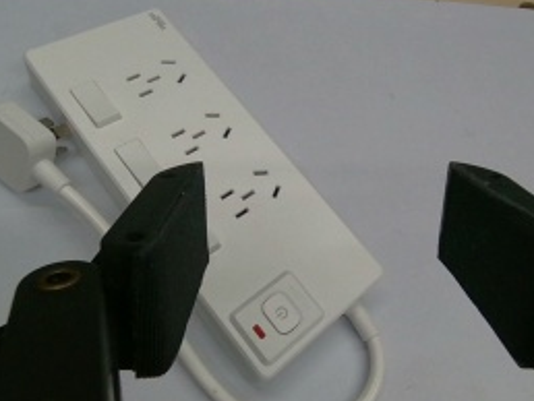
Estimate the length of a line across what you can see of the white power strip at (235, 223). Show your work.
True size ~ 20.8 cm
Edges: (76, 36), (324, 327)
Size in the image = sqrt((324 - 76)**2 + (327 - 36)**2) = 382 px
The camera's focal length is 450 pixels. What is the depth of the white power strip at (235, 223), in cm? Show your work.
Distance = focal length * true size / size in the image = 450 * 20.8 / 382 = 24.5 cm
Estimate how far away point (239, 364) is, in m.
0.208
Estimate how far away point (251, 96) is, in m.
0.294
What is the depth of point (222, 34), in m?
0.312
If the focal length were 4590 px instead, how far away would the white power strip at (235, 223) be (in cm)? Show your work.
Distance = focal length * true size / size in the image = 4590 * 20.8 / 382 = 249.9 cm
